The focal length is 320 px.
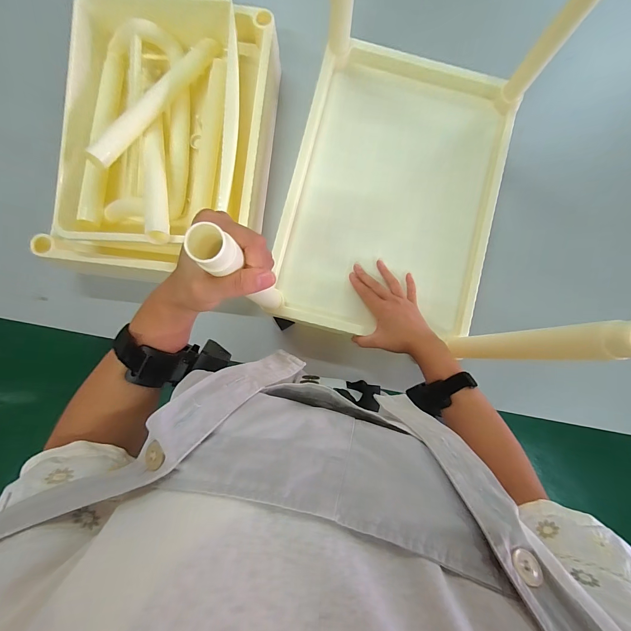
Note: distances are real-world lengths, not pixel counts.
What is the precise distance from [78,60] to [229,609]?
72.7cm

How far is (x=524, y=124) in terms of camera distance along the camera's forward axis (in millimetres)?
1090

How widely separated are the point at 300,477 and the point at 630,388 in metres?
1.092

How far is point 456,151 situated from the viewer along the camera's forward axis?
572mm

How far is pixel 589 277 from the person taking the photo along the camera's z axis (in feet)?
3.346

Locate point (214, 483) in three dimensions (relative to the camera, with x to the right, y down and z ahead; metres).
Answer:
(-0.060, 0.101, 0.192)

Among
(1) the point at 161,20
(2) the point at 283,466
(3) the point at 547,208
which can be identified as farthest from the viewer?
(3) the point at 547,208

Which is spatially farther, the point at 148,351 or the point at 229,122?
the point at 229,122

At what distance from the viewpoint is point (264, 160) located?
599 mm

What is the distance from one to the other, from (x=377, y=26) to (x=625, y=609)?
41.90 inches

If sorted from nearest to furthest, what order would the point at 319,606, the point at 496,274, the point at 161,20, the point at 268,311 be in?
the point at 319,606 < the point at 268,311 < the point at 161,20 < the point at 496,274

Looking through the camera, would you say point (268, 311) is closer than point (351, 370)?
Yes

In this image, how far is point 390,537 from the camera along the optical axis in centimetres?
17.3

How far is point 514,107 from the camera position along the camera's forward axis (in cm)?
54.3

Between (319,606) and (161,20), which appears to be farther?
(161,20)

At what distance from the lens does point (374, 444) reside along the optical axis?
22.9cm

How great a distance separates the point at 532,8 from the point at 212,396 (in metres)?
0.951

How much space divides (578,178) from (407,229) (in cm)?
85.3

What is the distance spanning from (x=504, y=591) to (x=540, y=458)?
4.775ft

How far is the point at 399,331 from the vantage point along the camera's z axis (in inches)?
18.15

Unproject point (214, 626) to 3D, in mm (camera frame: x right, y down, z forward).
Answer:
(-43, 135, 135)

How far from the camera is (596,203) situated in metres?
0.972

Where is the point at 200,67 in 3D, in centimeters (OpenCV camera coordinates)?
(-19.3, -41.9, 57.9)
